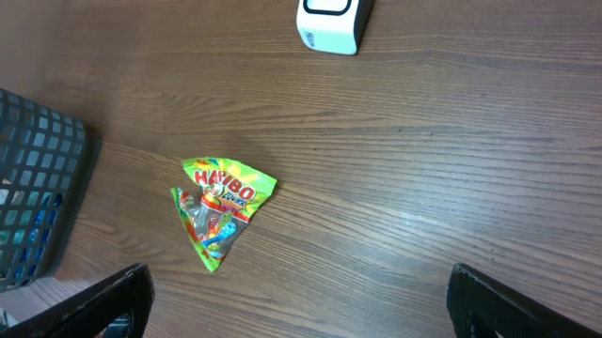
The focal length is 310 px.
If you stretched a string from the point at (124, 131) straight to the point at (499, 61), how long would it be?
=> ~67.3 centimetres
What distance is the point at (557, 131) from the camera at?
=> ~33.8 centimetres
How far from the camera would you say the point at (444, 297) is?
=> ~35.0 centimetres
For this image, determine the depth of the point at (596, 234).
=> ~30.9 centimetres
Give the depth of the point at (124, 131) relative to the camera.
=> ~63.9 centimetres
Please report the distance between the lens and the point at (306, 186).
=> ~44.8 centimetres
The point at (499, 61) — depth?
=> ~37.7 centimetres
Checking: how far is the point at (25, 149) from my camera right now?
=> ~50.5 centimetres
